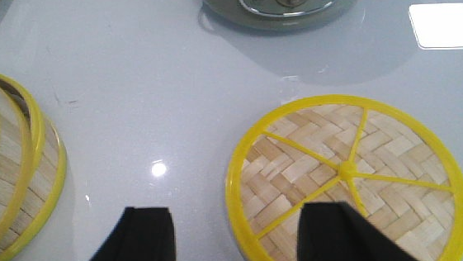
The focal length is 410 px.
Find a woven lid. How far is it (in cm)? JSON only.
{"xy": [356, 150], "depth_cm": 38.3}
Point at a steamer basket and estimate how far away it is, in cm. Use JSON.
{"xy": [49, 158], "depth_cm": 40.0}
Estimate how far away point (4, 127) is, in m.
0.334
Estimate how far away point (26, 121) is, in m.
0.389
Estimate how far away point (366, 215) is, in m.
0.346
